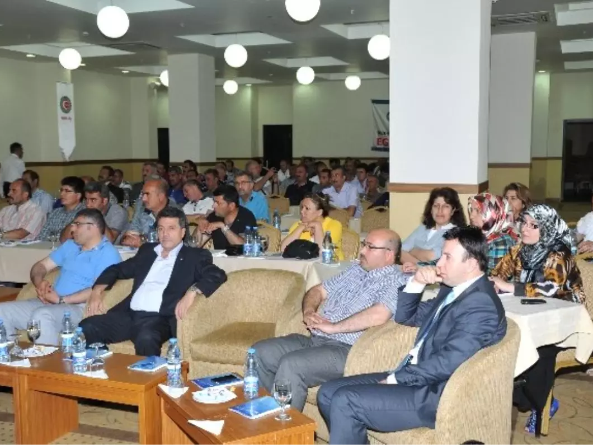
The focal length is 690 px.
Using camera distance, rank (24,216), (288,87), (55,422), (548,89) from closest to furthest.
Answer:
1. (55,422)
2. (24,216)
3. (548,89)
4. (288,87)

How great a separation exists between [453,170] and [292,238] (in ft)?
6.59

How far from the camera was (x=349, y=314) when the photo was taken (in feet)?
12.0

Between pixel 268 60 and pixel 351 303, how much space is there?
1109cm

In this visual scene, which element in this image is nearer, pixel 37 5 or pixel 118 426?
pixel 118 426

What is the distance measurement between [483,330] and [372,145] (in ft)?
49.3

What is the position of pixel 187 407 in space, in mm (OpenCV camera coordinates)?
(-447, 755, 2810)

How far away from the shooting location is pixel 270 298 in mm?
4314

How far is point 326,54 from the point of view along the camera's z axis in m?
12.9

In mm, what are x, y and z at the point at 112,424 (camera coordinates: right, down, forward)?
(-1079, 1182, 4028)

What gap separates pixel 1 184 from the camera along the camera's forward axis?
505 inches

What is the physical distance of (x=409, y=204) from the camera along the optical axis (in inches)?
265

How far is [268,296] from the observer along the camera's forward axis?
14.2ft

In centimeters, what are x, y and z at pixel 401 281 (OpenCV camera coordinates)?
(54, 30, 352)

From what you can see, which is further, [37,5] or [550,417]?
[37,5]

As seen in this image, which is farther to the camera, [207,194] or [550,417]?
[207,194]

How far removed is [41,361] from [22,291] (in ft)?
4.50

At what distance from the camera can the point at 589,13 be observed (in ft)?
31.9

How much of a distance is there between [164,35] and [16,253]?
5547 millimetres

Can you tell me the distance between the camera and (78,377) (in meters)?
3.24

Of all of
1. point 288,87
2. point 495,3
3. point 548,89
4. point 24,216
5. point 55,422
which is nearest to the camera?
point 55,422

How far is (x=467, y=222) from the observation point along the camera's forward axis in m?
5.54

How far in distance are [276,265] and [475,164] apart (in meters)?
2.52
